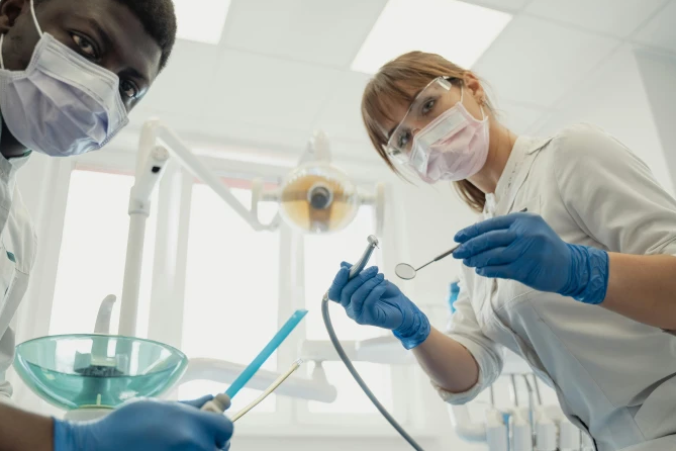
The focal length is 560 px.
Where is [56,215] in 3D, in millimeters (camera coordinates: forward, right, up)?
(2809, -1417, 48)

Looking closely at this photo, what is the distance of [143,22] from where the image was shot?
1.08 meters

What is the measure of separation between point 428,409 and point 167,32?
2352 mm

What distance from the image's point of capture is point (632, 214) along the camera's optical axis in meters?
0.93

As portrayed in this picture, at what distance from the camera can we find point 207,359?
1.23 meters

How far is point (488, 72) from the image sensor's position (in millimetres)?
2771

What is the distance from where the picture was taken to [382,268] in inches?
129

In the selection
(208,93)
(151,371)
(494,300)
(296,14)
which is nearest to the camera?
(151,371)

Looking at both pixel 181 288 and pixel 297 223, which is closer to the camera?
pixel 297 223

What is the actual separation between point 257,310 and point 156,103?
1.20m

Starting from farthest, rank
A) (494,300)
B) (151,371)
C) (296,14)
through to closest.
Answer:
(296,14)
(494,300)
(151,371)

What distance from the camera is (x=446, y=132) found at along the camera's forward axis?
1.28 m

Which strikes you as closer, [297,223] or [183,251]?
[297,223]

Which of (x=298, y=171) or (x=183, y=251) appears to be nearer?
(x=298, y=171)

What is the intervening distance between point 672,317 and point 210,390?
1.95m

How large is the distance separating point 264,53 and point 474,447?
2.20 metres

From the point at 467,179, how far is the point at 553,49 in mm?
1555

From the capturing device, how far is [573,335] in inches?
39.0

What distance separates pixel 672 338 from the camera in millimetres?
901

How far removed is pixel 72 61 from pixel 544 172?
2.93 ft

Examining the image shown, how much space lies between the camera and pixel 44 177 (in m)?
2.74

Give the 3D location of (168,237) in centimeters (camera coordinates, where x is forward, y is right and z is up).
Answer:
(296, -90, -6)

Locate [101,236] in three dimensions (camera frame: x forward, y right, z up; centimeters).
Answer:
(293, -124, -6)
